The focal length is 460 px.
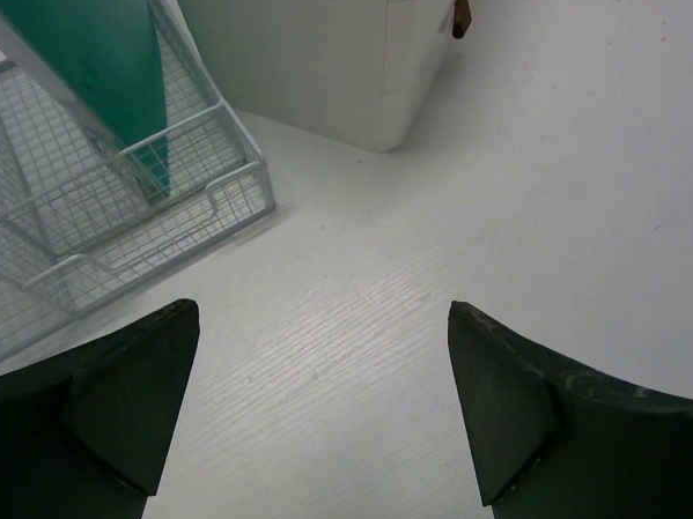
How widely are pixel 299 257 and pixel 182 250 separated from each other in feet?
0.314

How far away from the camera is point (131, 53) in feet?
1.214

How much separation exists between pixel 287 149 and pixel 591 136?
272mm

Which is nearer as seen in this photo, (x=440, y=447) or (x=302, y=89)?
(x=440, y=447)

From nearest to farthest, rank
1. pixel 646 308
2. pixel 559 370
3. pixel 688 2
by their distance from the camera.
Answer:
pixel 559 370 < pixel 646 308 < pixel 688 2

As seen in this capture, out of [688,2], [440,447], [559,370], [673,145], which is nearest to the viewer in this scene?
[559,370]

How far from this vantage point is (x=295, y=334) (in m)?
0.348

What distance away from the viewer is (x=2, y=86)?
45.4 centimetres

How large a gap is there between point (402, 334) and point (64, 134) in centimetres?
37.0

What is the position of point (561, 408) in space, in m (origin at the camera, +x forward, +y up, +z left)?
(0.073, -0.024, -0.035)

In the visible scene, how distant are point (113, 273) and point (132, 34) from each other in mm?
210

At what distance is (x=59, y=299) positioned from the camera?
34.9 centimetres

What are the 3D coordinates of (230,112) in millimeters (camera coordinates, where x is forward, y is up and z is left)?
(335, 109, 86)

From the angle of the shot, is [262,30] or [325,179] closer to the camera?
[262,30]

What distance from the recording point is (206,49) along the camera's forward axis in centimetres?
36.5

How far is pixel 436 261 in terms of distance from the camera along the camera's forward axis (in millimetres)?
366

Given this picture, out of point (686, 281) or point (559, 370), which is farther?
point (686, 281)

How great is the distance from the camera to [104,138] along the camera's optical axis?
1.026 ft

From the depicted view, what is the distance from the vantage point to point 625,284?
1.161 ft

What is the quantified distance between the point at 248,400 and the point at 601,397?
0.965 ft

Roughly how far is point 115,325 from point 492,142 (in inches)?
13.97

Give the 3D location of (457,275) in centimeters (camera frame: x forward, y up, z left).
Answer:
(36.2, -1.3, -8.8)

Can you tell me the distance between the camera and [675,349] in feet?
1.098
